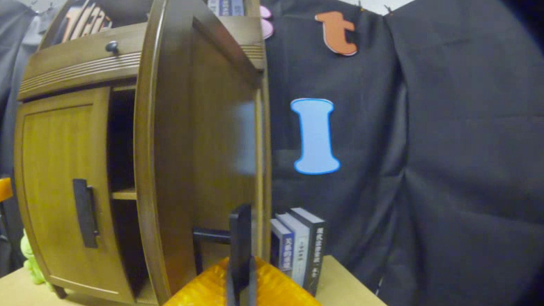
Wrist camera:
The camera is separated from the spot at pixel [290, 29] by 83.7 cm.
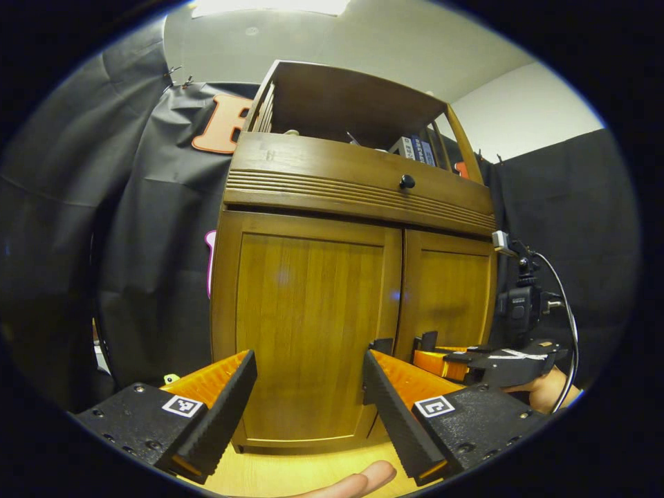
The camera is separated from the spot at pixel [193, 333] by 50.9 cm.
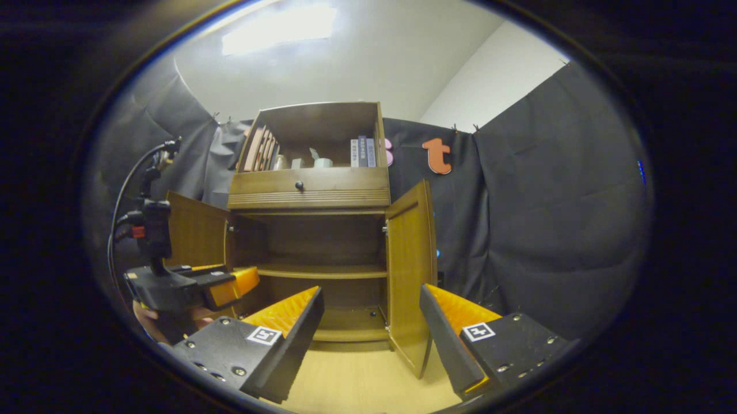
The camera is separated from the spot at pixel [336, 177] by 57.6 cm.
